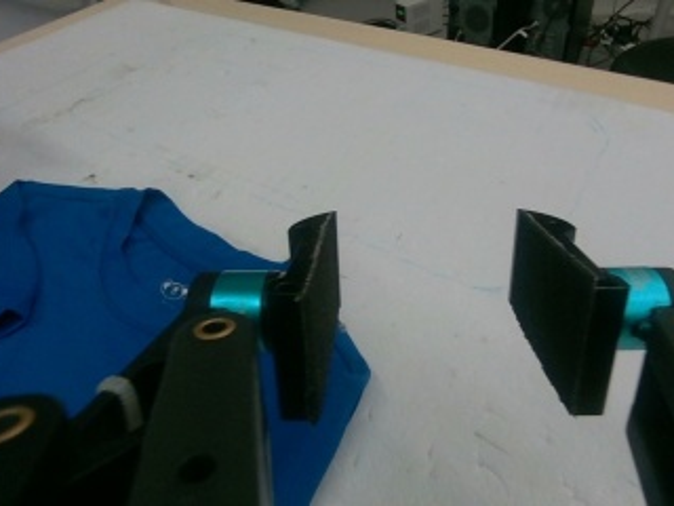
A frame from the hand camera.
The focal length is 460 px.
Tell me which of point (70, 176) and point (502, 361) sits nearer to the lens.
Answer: point (502, 361)
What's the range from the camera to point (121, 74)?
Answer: 0.450 meters
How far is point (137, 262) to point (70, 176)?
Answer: 0.124 meters
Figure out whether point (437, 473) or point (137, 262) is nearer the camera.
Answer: point (437, 473)
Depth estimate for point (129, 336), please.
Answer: 0.231 meters
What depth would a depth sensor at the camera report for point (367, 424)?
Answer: 0.184 meters
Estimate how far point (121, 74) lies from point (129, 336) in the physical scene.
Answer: 0.319 meters
